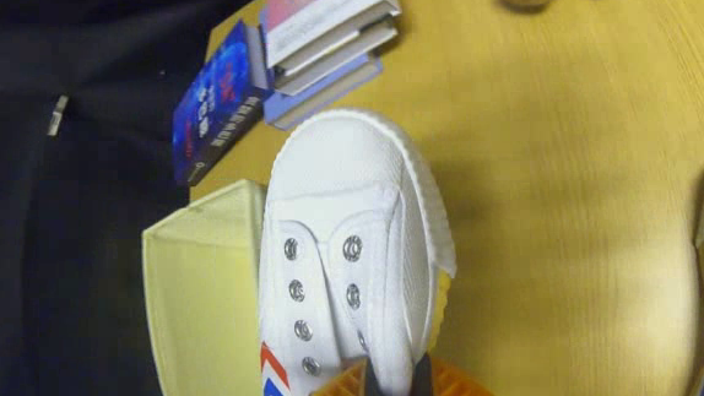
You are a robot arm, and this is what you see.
Input: Please report the distance between the lens and the counter located at <589, 153>. (Unit: centimeters) Round it.
Output: 29
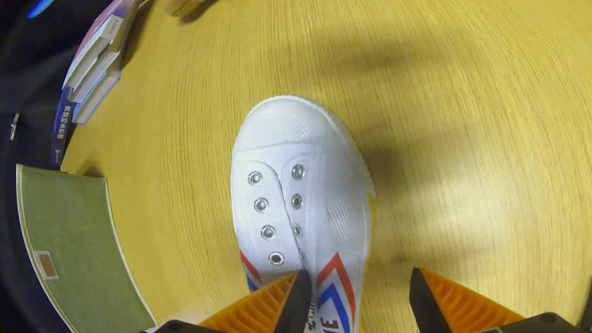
Input: Please report the distance between the lens and the round pale wooden table located at <520, 116>. (Unit: centimeters) Round it.
Output: 13
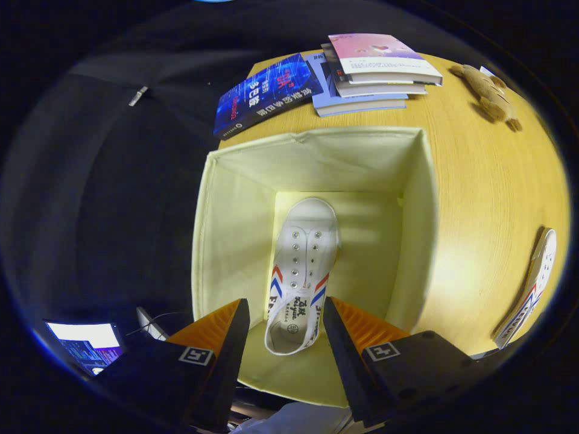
Input: Please report the distance between the lens and the open box located at <233, 199>. (Unit: centimeters) Round it.
Output: 22
